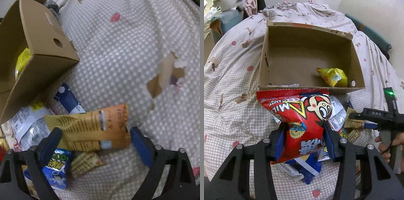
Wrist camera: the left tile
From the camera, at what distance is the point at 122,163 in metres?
0.101

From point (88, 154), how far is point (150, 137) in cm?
8.1

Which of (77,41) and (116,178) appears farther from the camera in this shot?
(77,41)

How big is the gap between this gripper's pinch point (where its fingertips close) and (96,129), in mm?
33

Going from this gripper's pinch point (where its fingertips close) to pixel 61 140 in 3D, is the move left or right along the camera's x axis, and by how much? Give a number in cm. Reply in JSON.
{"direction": "left", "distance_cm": 4.6}

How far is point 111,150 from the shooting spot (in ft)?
0.352

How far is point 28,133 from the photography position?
0.102m

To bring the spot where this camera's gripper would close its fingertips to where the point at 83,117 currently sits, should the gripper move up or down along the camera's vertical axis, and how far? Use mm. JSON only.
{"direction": "up", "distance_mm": 21}

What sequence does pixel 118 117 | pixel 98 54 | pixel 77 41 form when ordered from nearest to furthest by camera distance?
pixel 118 117, pixel 98 54, pixel 77 41

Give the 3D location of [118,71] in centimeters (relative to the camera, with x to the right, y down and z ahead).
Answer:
(2.1, -3.3, 10.5)

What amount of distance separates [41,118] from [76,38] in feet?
0.471

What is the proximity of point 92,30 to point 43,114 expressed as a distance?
0.509 feet

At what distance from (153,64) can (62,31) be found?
0.164 metres

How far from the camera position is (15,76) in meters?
0.099

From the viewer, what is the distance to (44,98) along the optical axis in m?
0.154

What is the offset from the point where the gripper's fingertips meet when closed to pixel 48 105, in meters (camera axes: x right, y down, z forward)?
(-0.085, -0.030, 0.021)

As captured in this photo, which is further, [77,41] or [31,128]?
[77,41]

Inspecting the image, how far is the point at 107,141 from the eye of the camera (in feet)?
0.320

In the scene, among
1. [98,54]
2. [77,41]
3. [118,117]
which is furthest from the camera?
[77,41]

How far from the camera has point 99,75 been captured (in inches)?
4.48

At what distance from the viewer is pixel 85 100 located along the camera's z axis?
121 millimetres

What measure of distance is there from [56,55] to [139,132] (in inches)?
4.63

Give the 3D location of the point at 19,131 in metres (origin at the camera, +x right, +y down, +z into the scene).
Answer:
(-0.125, 0.048, 0.102)

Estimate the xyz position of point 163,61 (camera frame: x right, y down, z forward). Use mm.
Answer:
(70, -42, 81)

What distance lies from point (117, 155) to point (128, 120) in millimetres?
49

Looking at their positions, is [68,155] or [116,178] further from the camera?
[68,155]

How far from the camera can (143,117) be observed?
94 mm
